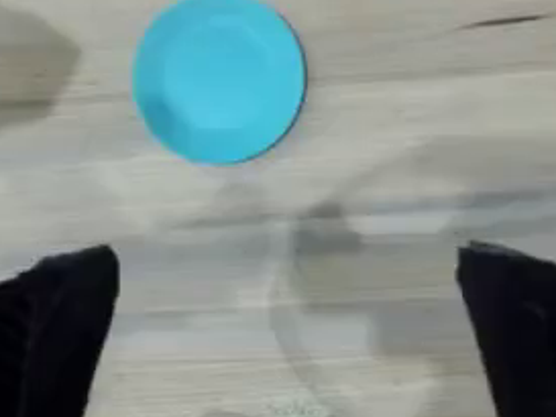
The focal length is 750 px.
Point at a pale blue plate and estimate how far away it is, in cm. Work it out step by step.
Pixel: (218, 84)
Edge pixels: (133, 78), (304, 78)
Apparent size = 304 - 133 = 171 px
Physical size ≈ 11.5 cm
Distance from the camera = focal length * physical size / apparent size = 750 * 11.5 / 171 = 50.4 cm
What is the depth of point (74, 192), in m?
0.511
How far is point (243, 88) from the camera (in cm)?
49.4
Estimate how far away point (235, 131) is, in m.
0.495
